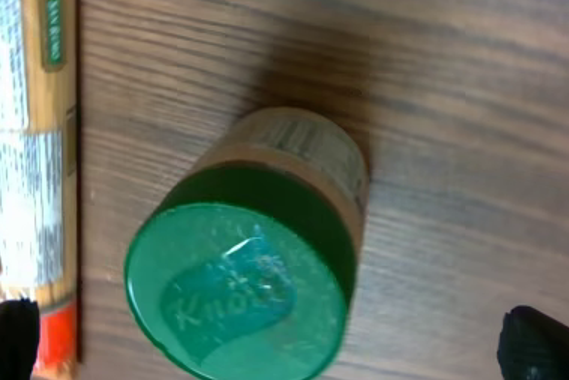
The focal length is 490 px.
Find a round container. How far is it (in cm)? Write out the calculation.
Position in the image: (240, 272)
Opposite edges: (145, 221), (355, 269)
Size in pixels = sqrt((355 - 145)^2 + (269 - 221)^2) = 215 px
True size ≈ 5.8 cm
Distance = focal length * true size / size in pixels = 490 * 5.8 / 215 = 13.2 cm
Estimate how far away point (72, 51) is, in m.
0.207
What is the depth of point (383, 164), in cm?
19.8
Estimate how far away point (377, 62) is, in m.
0.182
